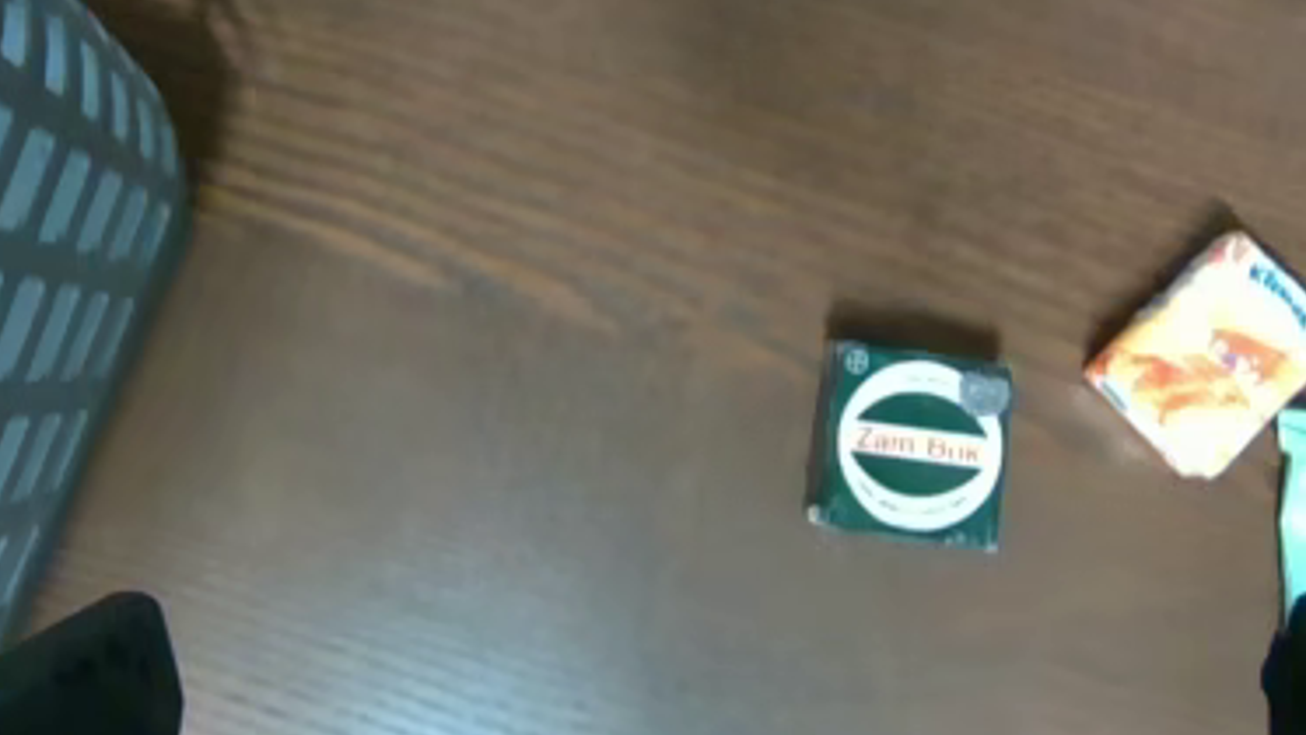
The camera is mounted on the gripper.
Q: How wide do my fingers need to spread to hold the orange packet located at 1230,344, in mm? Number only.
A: 75
